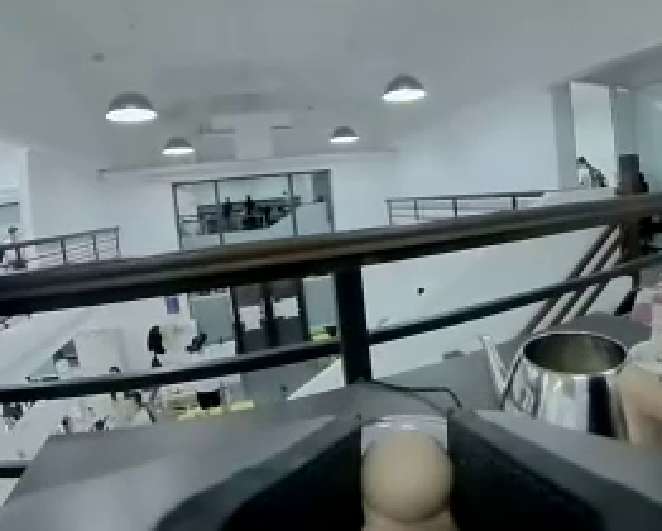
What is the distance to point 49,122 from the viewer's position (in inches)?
186.81

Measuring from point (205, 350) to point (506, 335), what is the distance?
6.487m

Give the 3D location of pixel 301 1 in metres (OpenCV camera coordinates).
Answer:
(-0.430, -3.021, 3.824)

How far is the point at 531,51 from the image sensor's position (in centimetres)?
333.6

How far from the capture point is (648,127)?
382.2 cm

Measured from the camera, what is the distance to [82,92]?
4458 millimetres

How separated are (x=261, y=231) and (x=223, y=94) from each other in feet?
7.895

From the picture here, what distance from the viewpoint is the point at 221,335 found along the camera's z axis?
8.053 meters

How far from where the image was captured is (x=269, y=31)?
4.376 m

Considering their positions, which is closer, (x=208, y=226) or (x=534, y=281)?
(x=534, y=281)

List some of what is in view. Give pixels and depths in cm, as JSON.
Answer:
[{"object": "kettle", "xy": [574, 380], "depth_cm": 26.7}, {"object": "black railing", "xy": [337, 266], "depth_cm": 77.2}]

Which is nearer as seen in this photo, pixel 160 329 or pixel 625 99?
pixel 625 99

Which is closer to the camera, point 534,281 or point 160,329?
point 534,281

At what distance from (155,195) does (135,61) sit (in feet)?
8.513

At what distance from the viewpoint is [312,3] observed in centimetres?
389.5

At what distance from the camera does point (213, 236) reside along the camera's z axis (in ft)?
21.978

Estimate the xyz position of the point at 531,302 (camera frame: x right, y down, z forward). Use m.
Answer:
(0.532, 0.108, 0.933)

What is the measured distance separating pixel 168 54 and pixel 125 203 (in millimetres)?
2887
